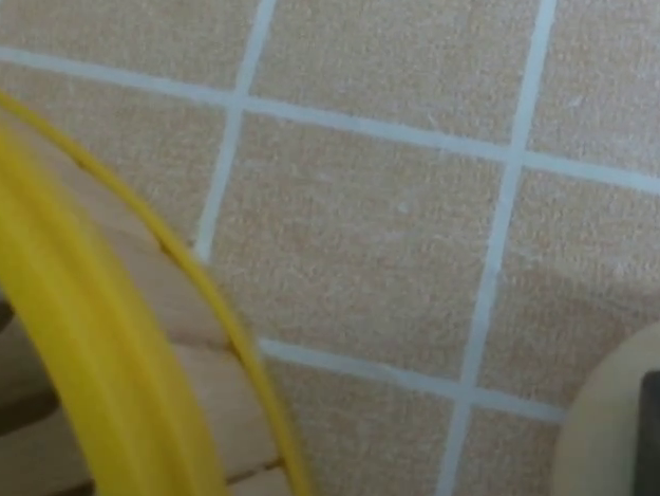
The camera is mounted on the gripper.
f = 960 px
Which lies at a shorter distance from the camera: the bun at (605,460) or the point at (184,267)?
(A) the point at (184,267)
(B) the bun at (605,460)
(B)
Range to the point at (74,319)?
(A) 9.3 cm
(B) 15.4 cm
(A)
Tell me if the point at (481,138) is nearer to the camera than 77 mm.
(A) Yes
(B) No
(B)
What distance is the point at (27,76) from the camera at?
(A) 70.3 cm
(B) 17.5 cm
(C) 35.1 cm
(B)
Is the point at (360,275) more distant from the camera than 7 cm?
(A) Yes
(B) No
(A)
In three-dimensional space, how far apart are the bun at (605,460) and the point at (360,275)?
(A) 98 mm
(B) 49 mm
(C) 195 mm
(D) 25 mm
(B)
